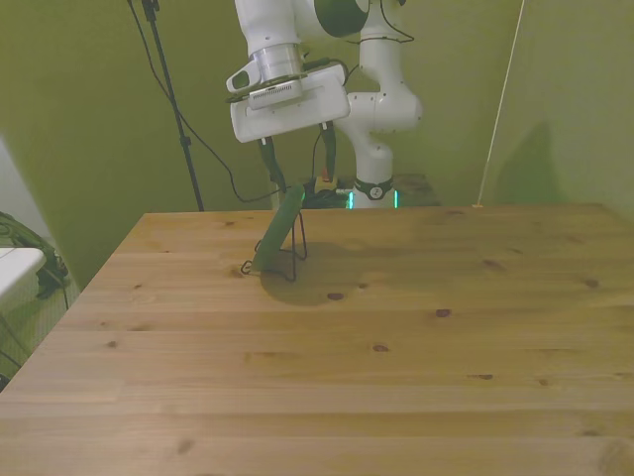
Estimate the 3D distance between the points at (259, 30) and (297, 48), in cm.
6.3
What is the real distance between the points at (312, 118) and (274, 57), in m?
0.106
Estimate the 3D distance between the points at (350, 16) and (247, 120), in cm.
22.8
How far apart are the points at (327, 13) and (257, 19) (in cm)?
10.9
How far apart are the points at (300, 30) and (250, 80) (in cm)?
12.4
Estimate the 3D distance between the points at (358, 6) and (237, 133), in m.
0.274
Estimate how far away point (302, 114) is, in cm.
62.4
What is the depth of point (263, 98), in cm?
63.3
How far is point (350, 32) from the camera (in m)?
0.617
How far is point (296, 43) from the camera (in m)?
0.599
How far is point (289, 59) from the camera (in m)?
0.590
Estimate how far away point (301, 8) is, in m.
0.611
